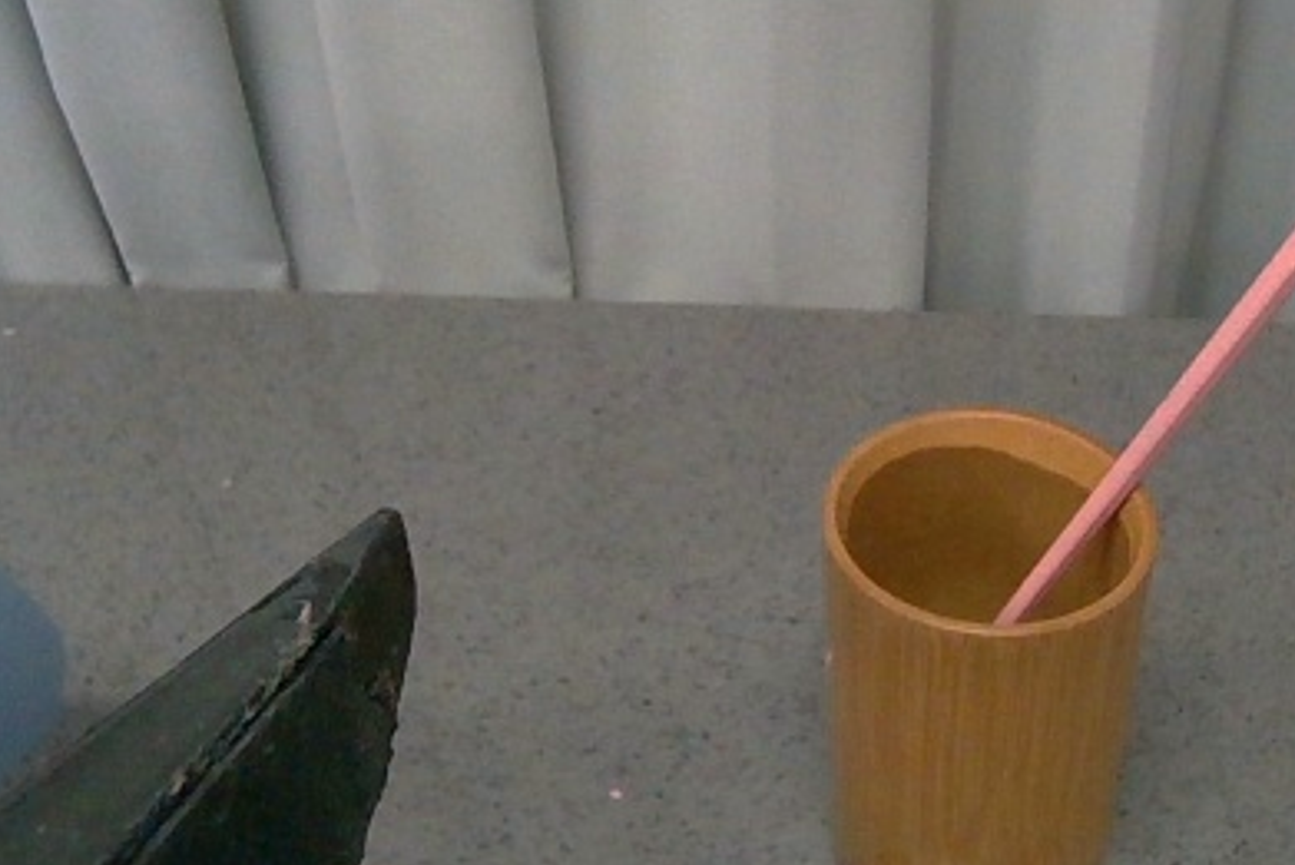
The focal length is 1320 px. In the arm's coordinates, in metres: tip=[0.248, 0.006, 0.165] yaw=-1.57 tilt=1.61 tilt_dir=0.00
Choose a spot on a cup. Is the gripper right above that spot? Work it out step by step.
Cup: at (978, 734)
Where the gripper would land: below the picture
Gap right in the picture ~ 0.023 m
Gap up in the picture ~ 0.143 m
Picture right, in the arm's axes = (cos(yaw), sin(yaw)) = (cos(-1.57), sin(-1.57)) = (0.001, -1.000)
Picture up, in the arm's axes = (-sin(yaw), cos(yaw)) = (1.000, 0.001)
Move = gap right * picture right + gap up * picture up = 0.023 * (0.001, -1.000) + 0.143 * (1.000, 0.001) = (0.143, -0.023) m
Goal = tip + move = (0.248, 0.006) + (0.143, -0.023) = (0.391, -0.017) m
Length of the move = sqrt(0.143**2 + (-0.023)**2) = 0.145 m
Lined up (within 0.02 m)? 0.145 >= 0.02, so no
